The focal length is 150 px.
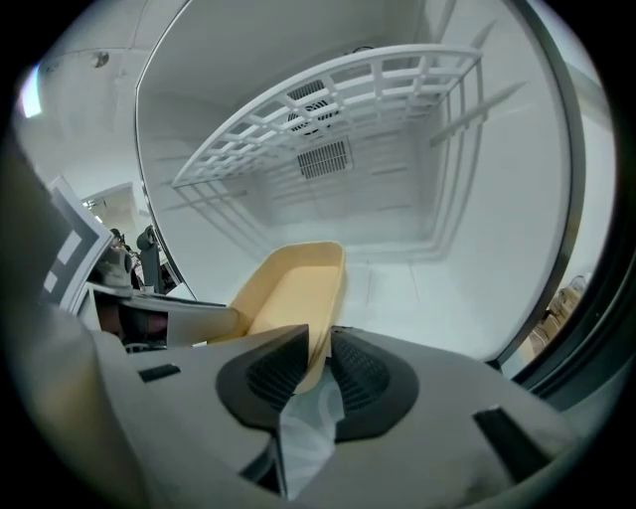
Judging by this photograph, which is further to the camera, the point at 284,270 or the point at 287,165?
the point at 287,165

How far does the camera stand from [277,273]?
0.198 metres

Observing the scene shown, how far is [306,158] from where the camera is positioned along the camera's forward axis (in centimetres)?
24.3

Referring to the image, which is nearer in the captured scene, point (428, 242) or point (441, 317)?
point (441, 317)

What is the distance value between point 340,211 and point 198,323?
25.7 centimetres

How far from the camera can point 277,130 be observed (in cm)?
12.8

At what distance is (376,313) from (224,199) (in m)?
0.315

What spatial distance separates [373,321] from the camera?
0.559 feet

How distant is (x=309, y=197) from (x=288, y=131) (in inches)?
5.61

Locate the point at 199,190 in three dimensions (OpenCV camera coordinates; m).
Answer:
(-0.199, -0.104, 0.200)

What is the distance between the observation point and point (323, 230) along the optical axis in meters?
0.298

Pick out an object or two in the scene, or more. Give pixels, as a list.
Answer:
- white wire shelf (328, 88)

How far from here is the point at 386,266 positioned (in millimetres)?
228

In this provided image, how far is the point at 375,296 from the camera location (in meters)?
0.196

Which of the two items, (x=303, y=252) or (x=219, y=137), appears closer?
(x=219, y=137)

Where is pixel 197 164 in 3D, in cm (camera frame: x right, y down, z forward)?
(-14.8, -10.8, 13.7)

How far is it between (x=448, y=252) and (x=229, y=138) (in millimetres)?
290

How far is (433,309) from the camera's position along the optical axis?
14.8 centimetres
